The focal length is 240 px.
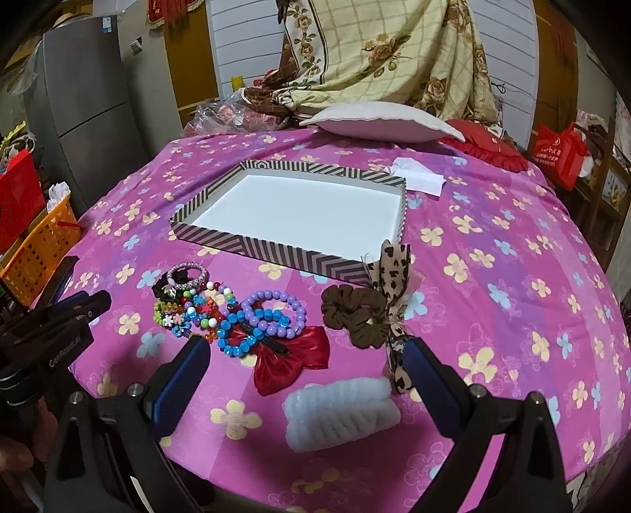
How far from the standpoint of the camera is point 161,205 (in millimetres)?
435

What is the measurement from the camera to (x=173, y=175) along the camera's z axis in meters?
0.581

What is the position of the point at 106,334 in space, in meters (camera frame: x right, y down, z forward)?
(-0.268, 0.087, 0.237)

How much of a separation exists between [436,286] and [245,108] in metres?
1.033

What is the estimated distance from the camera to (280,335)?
8.29 inches

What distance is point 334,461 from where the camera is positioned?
0.148 m

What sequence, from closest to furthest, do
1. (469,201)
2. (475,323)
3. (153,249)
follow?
(475,323) < (153,249) < (469,201)

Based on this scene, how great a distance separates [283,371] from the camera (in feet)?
0.644

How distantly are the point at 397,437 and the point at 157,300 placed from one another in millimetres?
312

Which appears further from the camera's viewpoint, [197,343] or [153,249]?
[153,249]

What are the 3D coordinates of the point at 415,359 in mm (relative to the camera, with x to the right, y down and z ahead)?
(50, 40, 95)

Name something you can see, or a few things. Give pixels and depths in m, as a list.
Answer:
- white ribbed scrunchie (340,412): 0.145 m
- bed (492,253): 0.286 m
- pillow (378,122): 0.504 m
- striped tray (275,248): 0.277 m
- red bow (292,355): 0.206 m

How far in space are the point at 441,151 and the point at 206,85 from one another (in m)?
1.317

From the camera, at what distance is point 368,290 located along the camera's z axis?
0.222 meters

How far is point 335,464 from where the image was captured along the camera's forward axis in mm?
145

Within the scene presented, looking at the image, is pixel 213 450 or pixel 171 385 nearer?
pixel 171 385

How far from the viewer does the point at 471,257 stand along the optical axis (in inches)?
11.27

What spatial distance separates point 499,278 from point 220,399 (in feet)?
1.206
